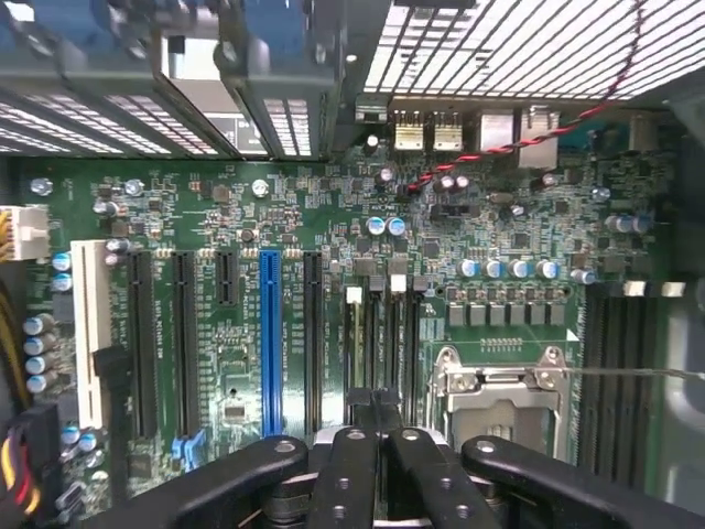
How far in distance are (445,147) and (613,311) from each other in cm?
12.2

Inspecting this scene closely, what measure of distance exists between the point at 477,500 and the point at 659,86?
0.17m

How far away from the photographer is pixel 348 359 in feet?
0.71

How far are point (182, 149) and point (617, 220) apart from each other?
0.21 m

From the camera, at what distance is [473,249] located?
21.7 centimetres

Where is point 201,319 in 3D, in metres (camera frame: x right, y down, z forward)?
(-0.073, 0.024, 0.211)

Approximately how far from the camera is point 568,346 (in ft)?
0.74

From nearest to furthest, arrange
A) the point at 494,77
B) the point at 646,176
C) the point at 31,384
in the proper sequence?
the point at 494,77 → the point at 31,384 → the point at 646,176

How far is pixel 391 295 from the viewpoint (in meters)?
0.21

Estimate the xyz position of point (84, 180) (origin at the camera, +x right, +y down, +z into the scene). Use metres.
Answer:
(-0.125, -0.042, 0.201)

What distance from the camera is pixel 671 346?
22.9cm

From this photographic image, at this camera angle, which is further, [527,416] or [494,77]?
[527,416]

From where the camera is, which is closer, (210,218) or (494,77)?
(494,77)

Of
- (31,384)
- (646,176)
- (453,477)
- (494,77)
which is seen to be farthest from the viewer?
(646,176)

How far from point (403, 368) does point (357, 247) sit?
6.5 centimetres

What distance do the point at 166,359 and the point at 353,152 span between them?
135 mm

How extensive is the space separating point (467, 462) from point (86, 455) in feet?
0.65

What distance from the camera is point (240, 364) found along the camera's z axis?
213 mm

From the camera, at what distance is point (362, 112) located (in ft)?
0.60

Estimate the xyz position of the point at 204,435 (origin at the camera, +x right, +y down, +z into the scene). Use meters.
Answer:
(-0.073, 0.083, 0.215)

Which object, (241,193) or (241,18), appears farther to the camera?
(241,193)

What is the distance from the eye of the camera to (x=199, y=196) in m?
0.21

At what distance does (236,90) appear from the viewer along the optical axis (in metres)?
0.11
